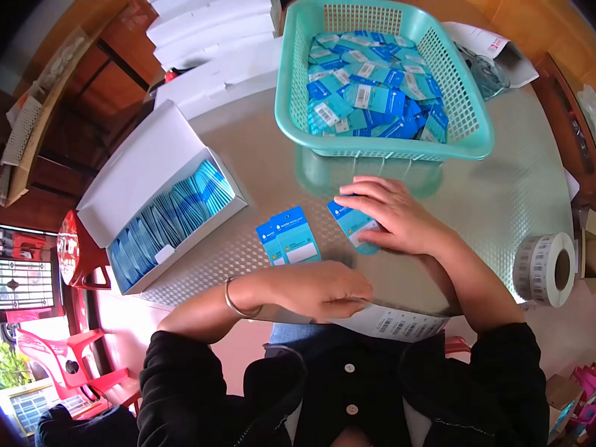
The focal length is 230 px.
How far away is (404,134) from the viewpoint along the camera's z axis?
0.291 meters

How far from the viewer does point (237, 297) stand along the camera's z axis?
9.56 inches

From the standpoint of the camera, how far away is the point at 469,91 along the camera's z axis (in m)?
0.231

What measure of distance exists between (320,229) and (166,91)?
398mm

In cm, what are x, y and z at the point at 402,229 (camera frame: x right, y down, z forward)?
(12.8, 0.7, 26.3)

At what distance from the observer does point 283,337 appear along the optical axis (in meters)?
0.396

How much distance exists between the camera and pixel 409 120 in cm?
29.0

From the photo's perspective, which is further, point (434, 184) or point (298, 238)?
point (434, 184)

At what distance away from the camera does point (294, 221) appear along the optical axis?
322mm

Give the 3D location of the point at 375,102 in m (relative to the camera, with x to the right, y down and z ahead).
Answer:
(0.116, -0.185, 0.298)

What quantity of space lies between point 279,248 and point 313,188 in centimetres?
16.2

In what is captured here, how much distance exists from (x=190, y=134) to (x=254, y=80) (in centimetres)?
14.1

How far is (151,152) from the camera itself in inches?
11.26

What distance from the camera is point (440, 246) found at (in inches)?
9.63

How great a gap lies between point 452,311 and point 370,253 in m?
0.196

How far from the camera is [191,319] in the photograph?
0.251 metres

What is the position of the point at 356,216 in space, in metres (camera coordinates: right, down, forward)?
(0.083, -0.010, 0.318)

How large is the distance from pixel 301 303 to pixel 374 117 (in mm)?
273

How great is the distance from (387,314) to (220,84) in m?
0.434
